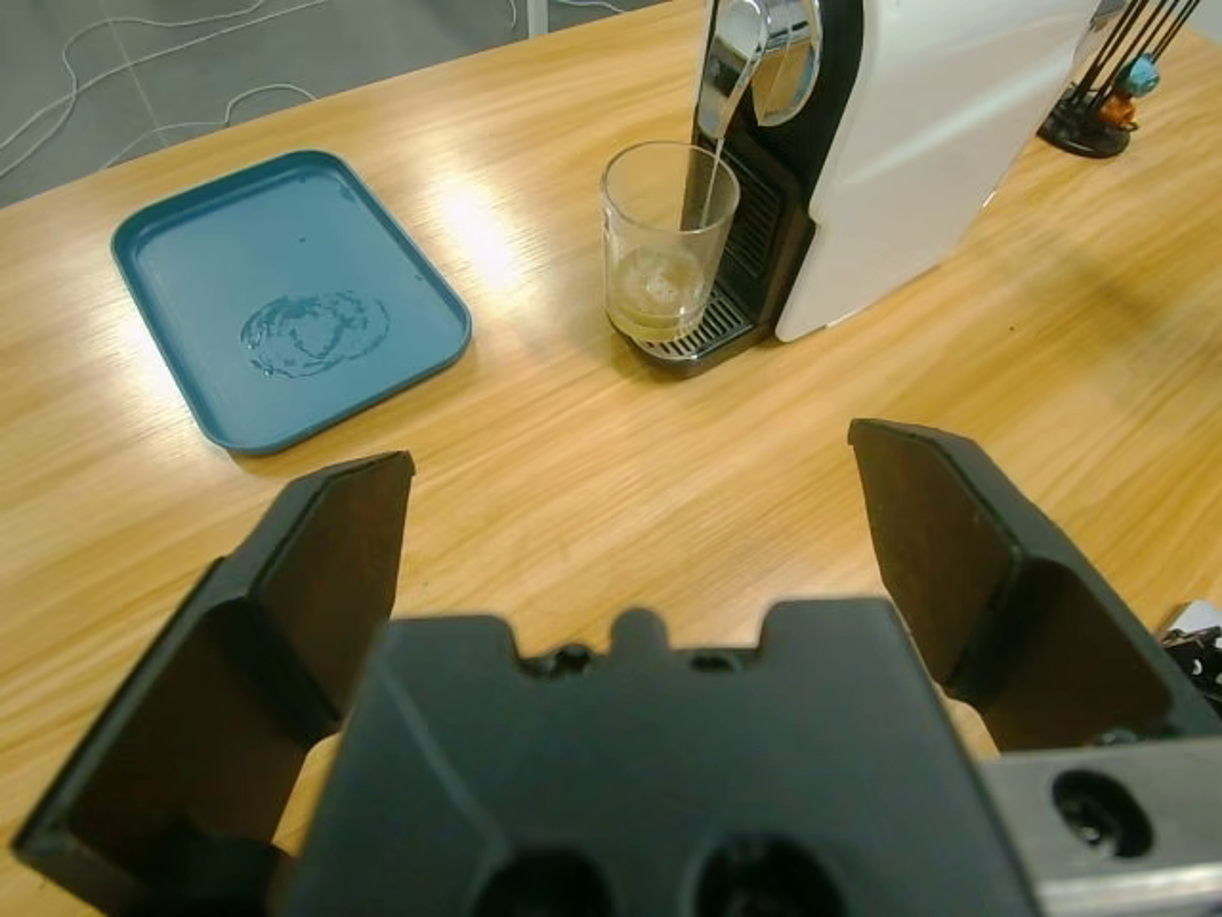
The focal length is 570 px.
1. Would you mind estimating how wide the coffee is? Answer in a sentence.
It measures about 58 mm.
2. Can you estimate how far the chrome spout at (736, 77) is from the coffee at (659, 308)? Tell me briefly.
roughly 117 mm
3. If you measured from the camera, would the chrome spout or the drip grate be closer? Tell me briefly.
Should be the chrome spout.
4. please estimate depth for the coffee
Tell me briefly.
Approximately 334 mm.
